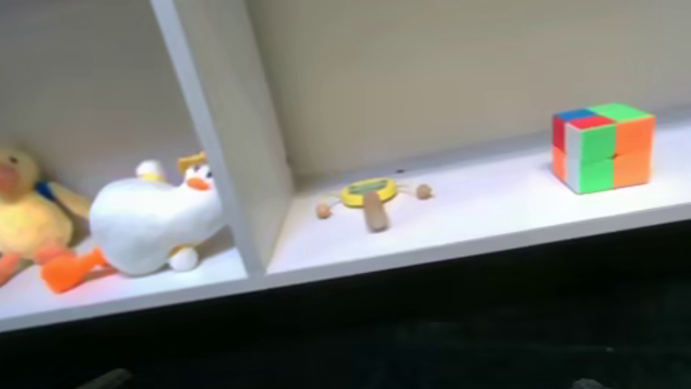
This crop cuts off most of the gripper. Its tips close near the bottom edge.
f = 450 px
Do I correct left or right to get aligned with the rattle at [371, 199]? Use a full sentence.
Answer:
Relative to the end effector, the rattle at [371, 199] falls on the right.
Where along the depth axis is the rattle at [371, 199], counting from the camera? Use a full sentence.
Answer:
Along the camera's viewing axis, the rattle at [371, 199] is 37.3 centimetres out.
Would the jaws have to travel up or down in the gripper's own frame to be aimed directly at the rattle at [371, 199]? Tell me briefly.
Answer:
Shift down.
